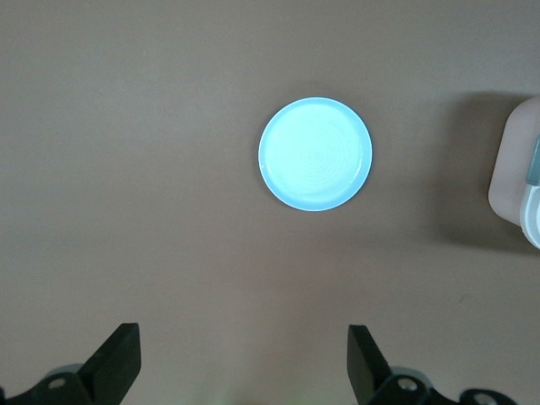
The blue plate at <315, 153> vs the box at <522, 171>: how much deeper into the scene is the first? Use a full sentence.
The distance from the camera to the blue plate at <315, 153> minus the distance to the box at <522, 171> comes out to 11.3 cm.
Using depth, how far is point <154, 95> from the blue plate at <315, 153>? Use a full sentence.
The distance separating point <154, 95> and the blue plate at <315, 153> is roughly 29.0 cm.
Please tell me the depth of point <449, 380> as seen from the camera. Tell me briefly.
Point <449, 380> appears at a camera distance of 65.9 cm.
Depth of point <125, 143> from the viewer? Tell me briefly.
The camera sees point <125, 143> at a depth of 61.6 cm.
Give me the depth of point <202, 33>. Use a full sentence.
From the viewpoint of this photo, point <202, 33> is 57.7 cm away.
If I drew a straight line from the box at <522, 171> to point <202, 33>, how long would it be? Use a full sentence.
Taking depth into account, the box at <522, 171> and point <202, 33> are 52.0 cm apart.
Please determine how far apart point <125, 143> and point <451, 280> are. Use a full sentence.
The segment joining point <125, 143> and point <451, 280> has a length of 62.5 cm.
